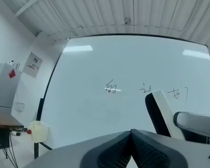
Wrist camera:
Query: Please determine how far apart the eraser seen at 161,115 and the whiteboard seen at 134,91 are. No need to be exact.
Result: 33 cm
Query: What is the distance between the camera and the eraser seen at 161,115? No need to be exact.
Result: 12 cm
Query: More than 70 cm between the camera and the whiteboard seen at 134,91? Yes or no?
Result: no
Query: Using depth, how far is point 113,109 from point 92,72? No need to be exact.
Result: 27 cm
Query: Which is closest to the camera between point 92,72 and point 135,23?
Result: point 92,72
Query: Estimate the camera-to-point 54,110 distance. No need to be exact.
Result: 58 cm
